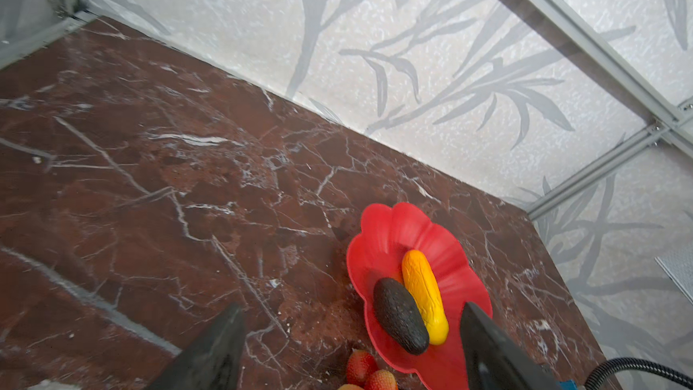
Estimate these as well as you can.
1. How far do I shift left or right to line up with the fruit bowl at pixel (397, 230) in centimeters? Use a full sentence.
The horizontal offset in the image from the tool tip to the fruit bowl at pixel (397, 230) is 8.3 centimeters to the right.
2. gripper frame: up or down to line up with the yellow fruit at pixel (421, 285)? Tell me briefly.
The gripper should go down.
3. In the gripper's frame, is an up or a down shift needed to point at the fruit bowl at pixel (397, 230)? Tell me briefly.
It's down in the gripper's frame.
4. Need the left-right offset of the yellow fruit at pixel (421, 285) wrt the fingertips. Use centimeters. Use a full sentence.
Laterally, the yellow fruit at pixel (421, 285) lies away from the gripper tips by 10.4 centimeters to the right.
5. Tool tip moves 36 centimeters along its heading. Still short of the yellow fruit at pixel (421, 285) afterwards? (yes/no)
No
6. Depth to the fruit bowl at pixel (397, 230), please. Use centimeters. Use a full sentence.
The depth of the fruit bowl at pixel (397, 230) is 46.8 centimeters.
